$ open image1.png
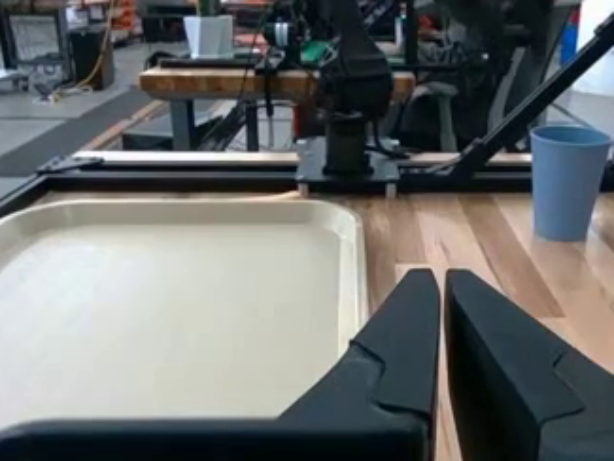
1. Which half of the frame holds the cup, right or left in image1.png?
right
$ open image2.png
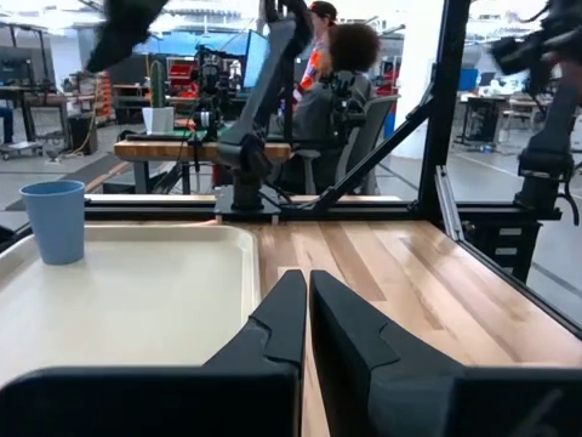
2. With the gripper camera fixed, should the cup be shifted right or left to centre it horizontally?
right
